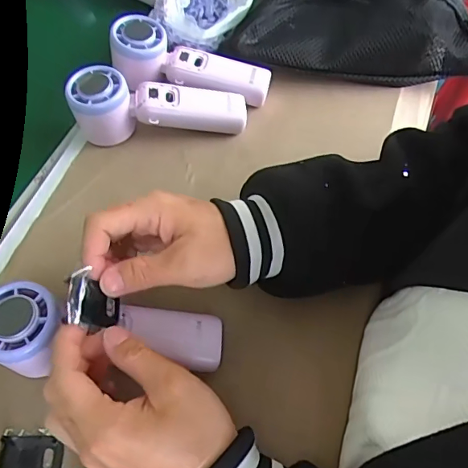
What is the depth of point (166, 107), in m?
0.43
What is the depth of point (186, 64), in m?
0.45
